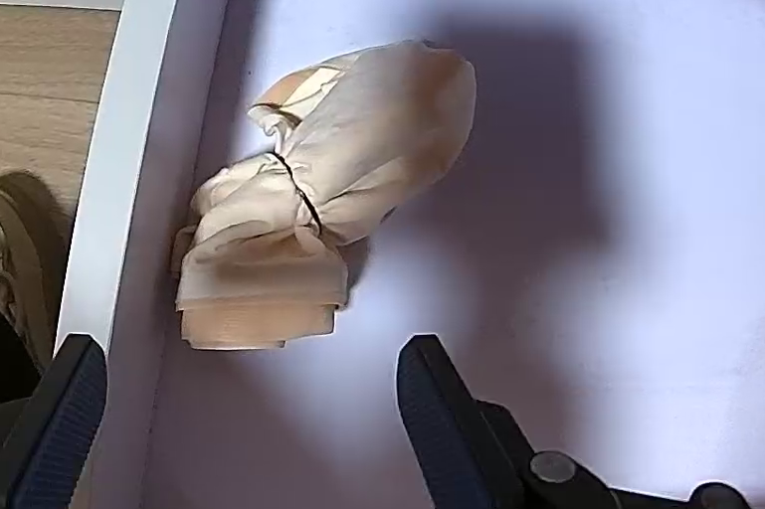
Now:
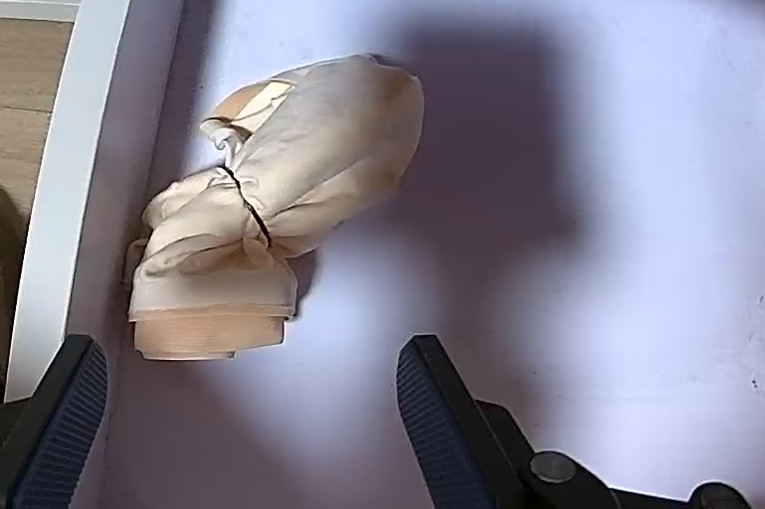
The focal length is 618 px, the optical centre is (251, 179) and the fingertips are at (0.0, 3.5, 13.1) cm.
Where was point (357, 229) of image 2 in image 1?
[408, 216]
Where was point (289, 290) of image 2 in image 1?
[340, 278]
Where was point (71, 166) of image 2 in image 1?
[122, 152]
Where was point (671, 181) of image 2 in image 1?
[708, 175]
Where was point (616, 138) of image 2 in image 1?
[653, 131]
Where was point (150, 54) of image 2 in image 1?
[198, 39]
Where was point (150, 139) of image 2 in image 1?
[198, 125]
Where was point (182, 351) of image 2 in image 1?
[230, 340]
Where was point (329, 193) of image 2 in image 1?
[382, 179]
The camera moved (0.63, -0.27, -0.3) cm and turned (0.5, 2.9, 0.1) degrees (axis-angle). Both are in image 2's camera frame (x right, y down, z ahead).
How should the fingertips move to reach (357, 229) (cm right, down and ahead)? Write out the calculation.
Same point in image 1: (408, 216)
Lens distortion: too large to triangulate
Estimated depth ~ 23.4 cm
Right of the camera = (x - centre x) * depth / focal length = (357 - 251) * 23.4 / 618 = 4.0 cm
Down from the camera = (y - centre y) * depth / focal length = (229 - 179) * 23.4 / 618 = 1.9 cm
From the fingertips = (right, down, depth) - fingertips = (4.0, 1.9, 23.4) - (0.0, 3.5, 13.1) = (4.0, -1.6, 10.3) cm
Between the fingers? no
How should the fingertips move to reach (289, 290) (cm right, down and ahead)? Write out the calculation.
Same point in image 1: (340, 278)
Lens distortion: small
Without the rotation = (340, 278) rotated by (-0.5, -2.9, -0.1) degrees = (309, 283)
Parallax in x = 309 - 289 = 20 px
Pixels from centre = 309 - 251 = 58 px
Depth = (focal length * move right - pixels from centre * move ahead) / parallax = (618 * 0.63 - 58 * (-0.3)) / 20 = (389.34 - (-17.4)) / 20 = 406.74 / 20 = 20.3 cm
Right of the camera = (x - centre x) * depth / focal length = (289 - 251) * 20.3 / 618 = 1.2 cm
Down from the camera = (y - centre y) * depth / focal length = (290 - 179) * 20.3 / 618 = 3.6 cm
From the fingertips = (right, down, depth) - fingertips = (1.2, 3.6, 20.3) - (0.0, 3.5, 13.1) = (1.2, 0.1, 7.2) cm
Between the fingers? no
